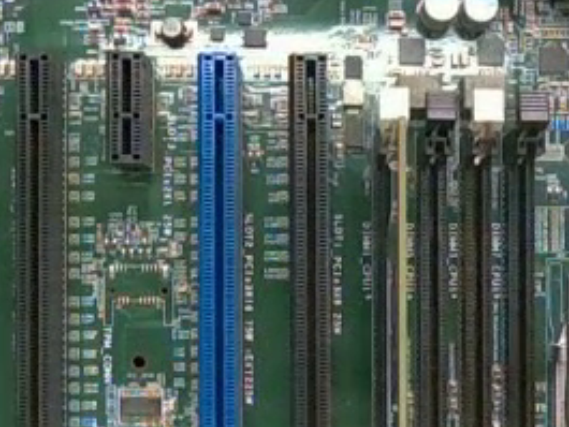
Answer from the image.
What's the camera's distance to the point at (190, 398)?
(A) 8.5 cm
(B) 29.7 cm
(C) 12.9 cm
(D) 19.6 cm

D

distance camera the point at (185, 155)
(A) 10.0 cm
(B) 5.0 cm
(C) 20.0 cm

C

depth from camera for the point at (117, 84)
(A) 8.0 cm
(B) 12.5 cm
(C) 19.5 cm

C

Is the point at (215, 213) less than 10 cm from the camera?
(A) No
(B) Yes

A

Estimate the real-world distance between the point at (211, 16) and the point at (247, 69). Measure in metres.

0.015 m.

